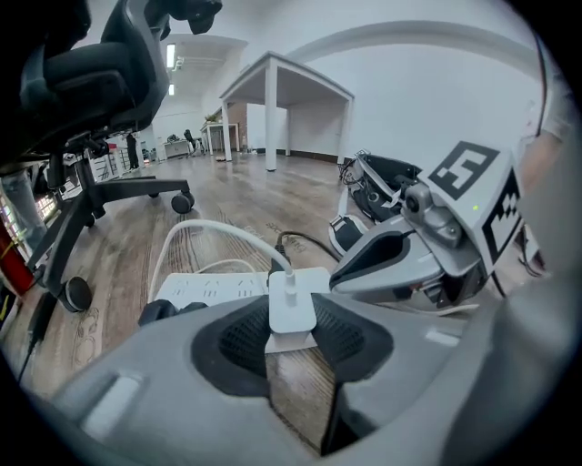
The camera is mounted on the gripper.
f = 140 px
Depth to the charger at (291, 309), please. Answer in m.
0.10
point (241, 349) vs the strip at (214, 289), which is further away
strip at (214, 289)
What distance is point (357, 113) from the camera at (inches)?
41
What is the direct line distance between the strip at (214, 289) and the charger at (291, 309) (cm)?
10
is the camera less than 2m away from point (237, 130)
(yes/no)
No.
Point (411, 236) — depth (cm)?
11
